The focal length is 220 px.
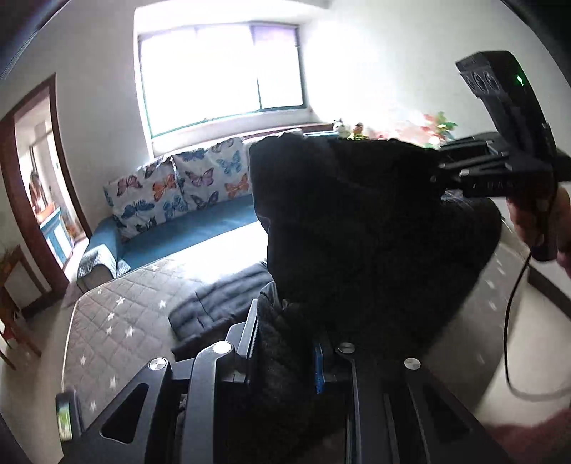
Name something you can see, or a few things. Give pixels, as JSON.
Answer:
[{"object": "grey star-quilted bed", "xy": [118, 314]}]

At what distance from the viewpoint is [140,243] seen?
1.495m

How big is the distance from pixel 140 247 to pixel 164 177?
0.646 metres

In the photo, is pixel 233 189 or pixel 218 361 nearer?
pixel 218 361

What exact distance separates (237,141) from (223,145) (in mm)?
143

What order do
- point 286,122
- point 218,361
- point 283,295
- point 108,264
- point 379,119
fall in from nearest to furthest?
point 218,361 < point 283,295 < point 108,264 < point 379,119 < point 286,122

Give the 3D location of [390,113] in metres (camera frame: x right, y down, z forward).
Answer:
(1.235, -1.584, 2.017)

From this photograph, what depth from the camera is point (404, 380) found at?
58 millimetres

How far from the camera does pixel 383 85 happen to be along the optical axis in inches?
73.75

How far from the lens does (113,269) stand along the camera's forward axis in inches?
42.93

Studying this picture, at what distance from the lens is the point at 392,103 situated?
1918 mm

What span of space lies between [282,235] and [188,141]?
3109mm

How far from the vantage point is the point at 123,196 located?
4.758 feet

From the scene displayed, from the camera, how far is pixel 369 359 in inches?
2.89

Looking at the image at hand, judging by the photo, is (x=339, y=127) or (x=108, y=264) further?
(x=339, y=127)

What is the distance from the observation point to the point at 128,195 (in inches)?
58.04

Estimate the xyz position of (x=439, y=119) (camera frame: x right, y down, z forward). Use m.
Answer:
(1.353, -1.119, 1.316)

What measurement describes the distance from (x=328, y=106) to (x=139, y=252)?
127.35 inches
